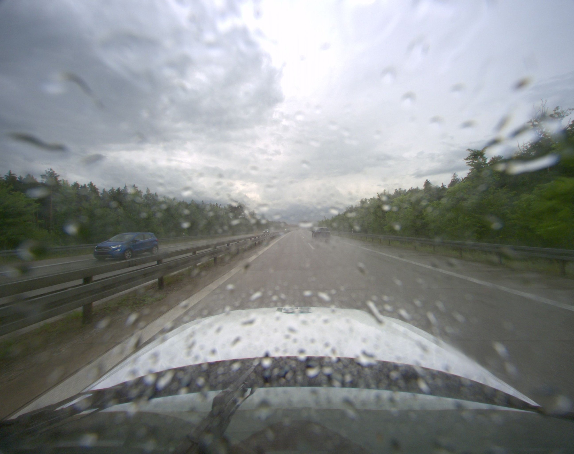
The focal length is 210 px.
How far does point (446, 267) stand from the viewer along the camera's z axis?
7.64m

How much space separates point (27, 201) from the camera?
617 inches

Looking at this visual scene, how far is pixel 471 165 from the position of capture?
43.1ft

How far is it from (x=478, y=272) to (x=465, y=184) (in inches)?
433

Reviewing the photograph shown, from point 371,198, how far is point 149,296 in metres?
30.2

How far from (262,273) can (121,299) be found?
368 centimetres

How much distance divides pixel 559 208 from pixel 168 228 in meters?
38.3

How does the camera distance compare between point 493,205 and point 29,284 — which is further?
point 493,205

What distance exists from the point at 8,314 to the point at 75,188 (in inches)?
886

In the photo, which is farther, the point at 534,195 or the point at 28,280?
the point at 534,195

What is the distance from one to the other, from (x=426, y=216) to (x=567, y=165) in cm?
982

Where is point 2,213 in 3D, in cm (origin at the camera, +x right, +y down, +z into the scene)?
(-1816, -76, 1353)

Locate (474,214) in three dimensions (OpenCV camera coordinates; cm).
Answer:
(1131, -70, 1325)

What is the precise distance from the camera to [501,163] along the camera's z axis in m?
12.7

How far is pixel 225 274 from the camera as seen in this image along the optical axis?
7048 mm

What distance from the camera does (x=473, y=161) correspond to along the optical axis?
1309cm

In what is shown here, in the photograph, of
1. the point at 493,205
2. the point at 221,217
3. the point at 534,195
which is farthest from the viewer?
the point at 221,217

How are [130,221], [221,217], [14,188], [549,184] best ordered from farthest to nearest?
1. [221,217]
2. [130,221]
3. [14,188]
4. [549,184]

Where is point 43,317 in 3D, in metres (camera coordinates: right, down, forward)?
(-3.21, 1.17, 2.79)

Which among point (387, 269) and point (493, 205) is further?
point (493, 205)

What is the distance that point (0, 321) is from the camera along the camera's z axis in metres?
2.45

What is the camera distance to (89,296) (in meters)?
3.48

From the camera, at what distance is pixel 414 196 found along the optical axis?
806 inches
